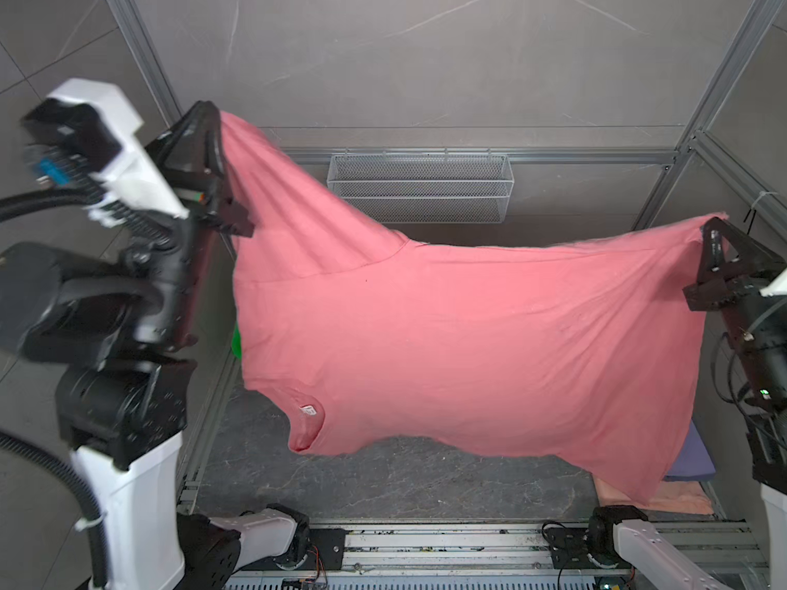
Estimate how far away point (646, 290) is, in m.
0.49
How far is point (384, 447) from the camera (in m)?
0.89
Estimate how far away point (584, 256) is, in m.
0.43
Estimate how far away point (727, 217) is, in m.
0.44
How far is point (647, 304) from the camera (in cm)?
49.8
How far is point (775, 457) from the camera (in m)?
0.34
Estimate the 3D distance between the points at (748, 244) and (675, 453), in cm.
33.4
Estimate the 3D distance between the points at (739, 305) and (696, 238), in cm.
9.7
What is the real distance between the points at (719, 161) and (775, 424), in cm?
70.3
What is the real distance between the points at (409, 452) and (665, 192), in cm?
93.7
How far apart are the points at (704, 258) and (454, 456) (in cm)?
63.7
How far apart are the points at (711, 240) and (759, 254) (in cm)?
5.6
